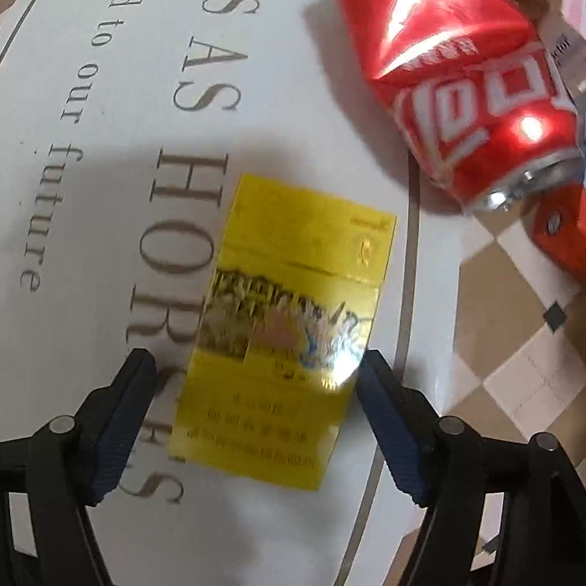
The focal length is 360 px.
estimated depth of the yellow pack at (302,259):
0.108m
